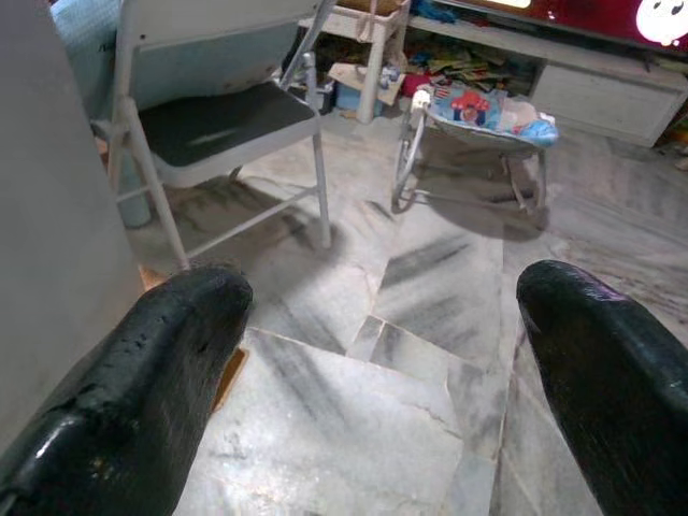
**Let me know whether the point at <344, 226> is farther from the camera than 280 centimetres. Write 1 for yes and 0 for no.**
0

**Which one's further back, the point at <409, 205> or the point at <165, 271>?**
The point at <409, 205>.

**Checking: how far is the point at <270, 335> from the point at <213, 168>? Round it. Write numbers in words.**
Forty centimetres.

